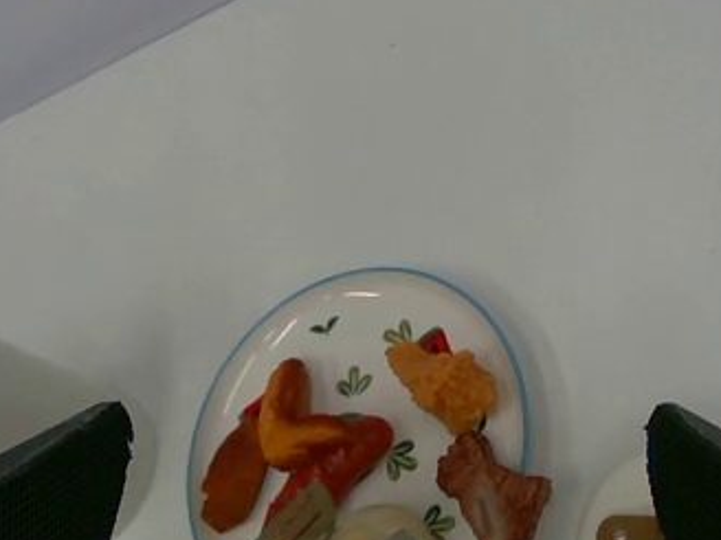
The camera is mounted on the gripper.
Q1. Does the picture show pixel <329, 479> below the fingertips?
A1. Yes

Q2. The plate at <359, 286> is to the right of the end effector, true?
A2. No

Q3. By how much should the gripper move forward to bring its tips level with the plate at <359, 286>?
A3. 25.1 centimetres

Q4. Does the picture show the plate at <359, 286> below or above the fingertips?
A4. Above

